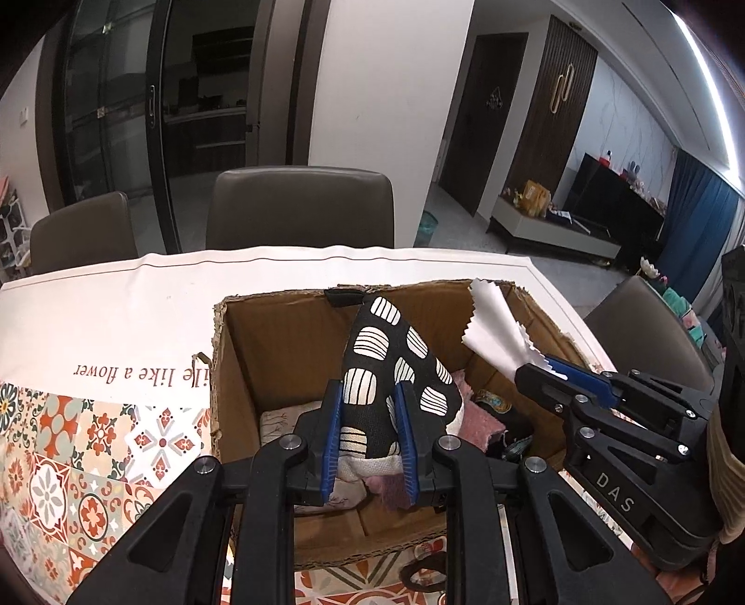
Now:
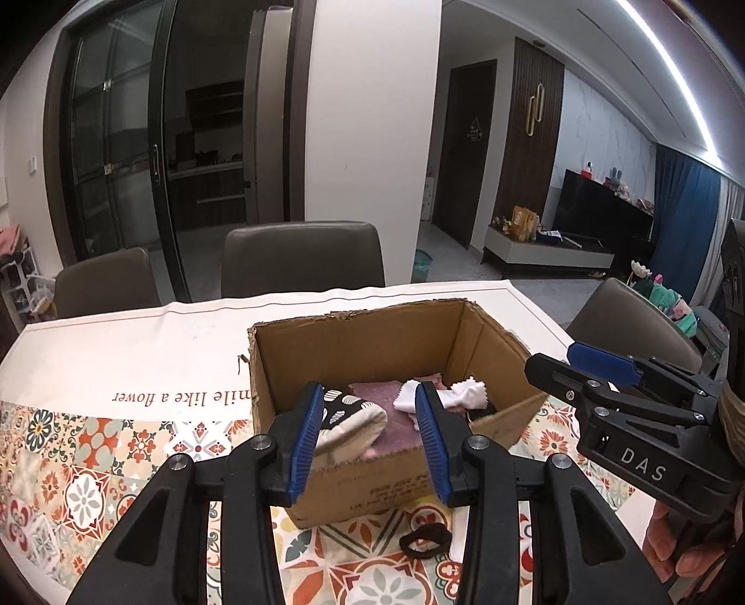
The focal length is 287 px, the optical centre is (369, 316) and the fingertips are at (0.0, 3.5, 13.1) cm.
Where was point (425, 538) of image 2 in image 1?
[430, 568]
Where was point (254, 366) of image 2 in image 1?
[222, 353]
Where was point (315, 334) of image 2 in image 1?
[312, 314]
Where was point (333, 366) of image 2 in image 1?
[333, 355]
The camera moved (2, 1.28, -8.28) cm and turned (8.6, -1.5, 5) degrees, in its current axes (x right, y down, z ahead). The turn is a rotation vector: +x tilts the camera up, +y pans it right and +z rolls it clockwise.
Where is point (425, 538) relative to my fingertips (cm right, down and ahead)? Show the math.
Match in image 1: (430, 568)
Lens distortion: too large to triangulate
Depth ~ 21.8 cm
Right of the camera ~ 5.6 cm
Down from the camera ~ 22.0 cm
From the fingertips = (right, down, depth) - fingertips = (5.6, 22.0, 21.8) - (0.0, 3.5, 13.1) = (5.6, 18.5, 8.7) cm
Would the fingertips close on that exact spot? no
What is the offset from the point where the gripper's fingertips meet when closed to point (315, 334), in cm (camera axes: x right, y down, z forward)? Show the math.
Match in image 1: (312, 314)
Lens distortion: small
Without the rotation = (312, 314) rotated by (-8.6, 1.5, -5) degrees = (321, 362)
Parallax in y = 362 - 334 = 28 px
Pixels from centre = 362 - 316 = 46 px
Depth = (focal length * move down - pixels from centre * move ahead) / parallax = (287 * 1.28 - 46 * (-8.28)) / 28 = (367.36 - (-380.88)) / 28 = 748.24 / 28 = 26.7 cm
Right of the camera = (x - centre x) * depth / focal length = (315 - 369) * 26.7 / 287 = -5.0 cm
Down from the camera = (y - centre y) * depth / focal length = (334 - 316) * 26.7 / 287 = 1.7 cm
From the fingertips = (right, down, depth) - fingertips = (-5.0, 1.7, 26.7) - (0.0, 3.5, 13.1) = (-5.0, -1.8, 13.6) cm
Would the fingertips close on that exact spot? no
